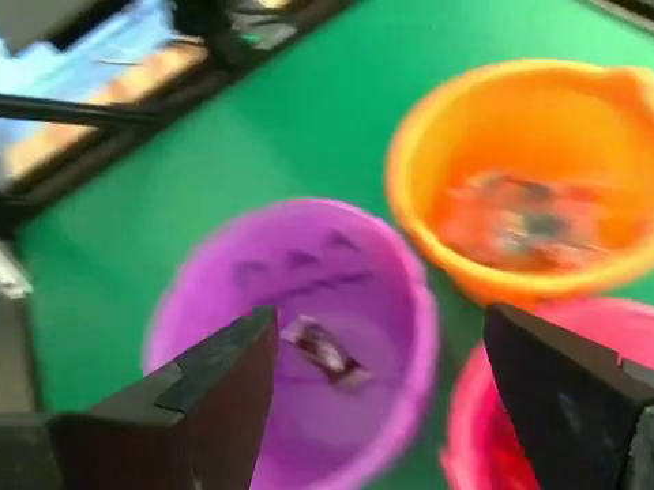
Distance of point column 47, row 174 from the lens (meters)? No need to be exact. Approximately 0.60 m.
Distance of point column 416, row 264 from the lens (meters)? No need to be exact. Approximately 0.24 m.
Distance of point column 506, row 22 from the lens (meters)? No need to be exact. Approximately 0.51 m.
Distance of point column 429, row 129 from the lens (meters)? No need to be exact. Approximately 0.30 m.
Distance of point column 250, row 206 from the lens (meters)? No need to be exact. Approximately 0.49 m.
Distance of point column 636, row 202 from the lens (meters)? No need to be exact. Approximately 0.27 m.
